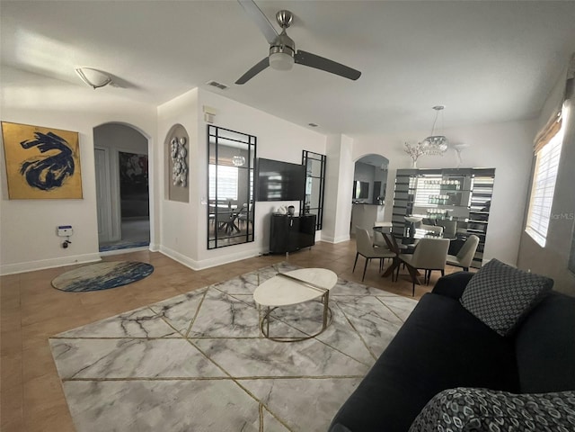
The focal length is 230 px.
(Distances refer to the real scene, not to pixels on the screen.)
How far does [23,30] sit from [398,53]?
375cm

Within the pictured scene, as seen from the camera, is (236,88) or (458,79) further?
(236,88)

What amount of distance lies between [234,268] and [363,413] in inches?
127

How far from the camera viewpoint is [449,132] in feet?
16.2

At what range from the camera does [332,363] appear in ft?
6.12

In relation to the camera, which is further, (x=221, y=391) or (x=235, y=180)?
(x=235, y=180)

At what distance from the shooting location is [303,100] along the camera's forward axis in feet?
12.4

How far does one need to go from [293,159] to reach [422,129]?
2.90 m

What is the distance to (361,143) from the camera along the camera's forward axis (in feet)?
20.3

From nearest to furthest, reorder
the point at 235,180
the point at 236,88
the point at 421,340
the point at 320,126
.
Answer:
the point at 421,340 → the point at 236,88 → the point at 235,180 → the point at 320,126

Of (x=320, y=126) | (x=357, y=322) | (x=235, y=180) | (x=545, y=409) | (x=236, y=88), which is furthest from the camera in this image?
(x=320, y=126)

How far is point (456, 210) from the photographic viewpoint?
487 cm

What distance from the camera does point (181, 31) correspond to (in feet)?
7.36

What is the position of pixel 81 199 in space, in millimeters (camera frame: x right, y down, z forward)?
(-3353, -270, 3801)

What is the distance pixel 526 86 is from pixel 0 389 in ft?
19.2

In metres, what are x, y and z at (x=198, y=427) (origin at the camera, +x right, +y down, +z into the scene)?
(-0.51, 1.20, 1.34)

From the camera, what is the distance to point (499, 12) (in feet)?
5.94

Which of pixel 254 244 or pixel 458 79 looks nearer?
pixel 458 79

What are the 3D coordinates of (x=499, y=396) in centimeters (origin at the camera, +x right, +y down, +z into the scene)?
(60, 51, 66)

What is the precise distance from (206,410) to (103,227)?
16.9 ft

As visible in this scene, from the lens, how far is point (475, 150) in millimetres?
4723

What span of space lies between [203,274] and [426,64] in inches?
156

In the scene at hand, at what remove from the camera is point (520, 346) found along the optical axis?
1.42 m
